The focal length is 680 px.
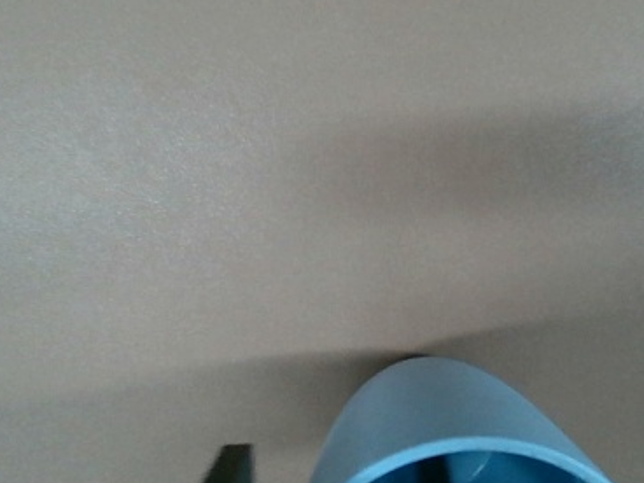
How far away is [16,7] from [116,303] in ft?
0.323

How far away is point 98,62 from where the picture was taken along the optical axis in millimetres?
221

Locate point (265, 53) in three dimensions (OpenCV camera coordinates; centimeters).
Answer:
(-1.8, -6.0, 21.8)

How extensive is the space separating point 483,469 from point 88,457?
0.436 ft

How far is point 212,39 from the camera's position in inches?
8.61

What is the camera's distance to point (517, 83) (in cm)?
21.4

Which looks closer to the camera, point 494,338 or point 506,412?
point 506,412

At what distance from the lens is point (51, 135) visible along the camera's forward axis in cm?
22.4

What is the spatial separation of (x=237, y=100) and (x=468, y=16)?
0.078 metres

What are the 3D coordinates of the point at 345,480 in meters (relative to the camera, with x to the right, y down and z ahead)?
(0.004, 0.044, 0.125)

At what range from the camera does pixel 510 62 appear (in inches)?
8.41

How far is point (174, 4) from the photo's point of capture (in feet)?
0.716

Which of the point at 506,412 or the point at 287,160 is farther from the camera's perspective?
the point at 287,160

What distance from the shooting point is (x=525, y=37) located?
0.213 m

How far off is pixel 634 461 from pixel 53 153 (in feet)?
0.717

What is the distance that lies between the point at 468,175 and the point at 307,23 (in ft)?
0.231

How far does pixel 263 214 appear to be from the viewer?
0.222m

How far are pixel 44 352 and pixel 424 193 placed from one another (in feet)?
0.446

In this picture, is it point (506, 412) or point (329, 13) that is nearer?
point (506, 412)

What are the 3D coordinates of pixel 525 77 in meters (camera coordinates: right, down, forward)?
(0.065, -0.052, 0.214)

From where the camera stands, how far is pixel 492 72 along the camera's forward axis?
0.214m
